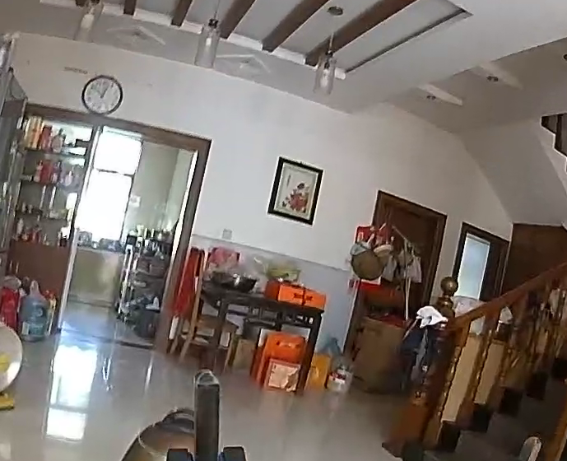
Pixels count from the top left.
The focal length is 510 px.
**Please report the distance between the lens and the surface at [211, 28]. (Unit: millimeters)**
About 3030mm from the camera.

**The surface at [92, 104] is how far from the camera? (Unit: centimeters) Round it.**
Roughly 424cm from the viewpoint.

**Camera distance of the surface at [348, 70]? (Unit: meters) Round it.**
Depth: 4.18m.

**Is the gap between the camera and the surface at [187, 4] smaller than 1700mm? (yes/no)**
No.

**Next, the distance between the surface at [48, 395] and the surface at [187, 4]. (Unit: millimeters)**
Looks like 2839mm.

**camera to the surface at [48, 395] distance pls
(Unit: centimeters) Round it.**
I'd say 252cm.

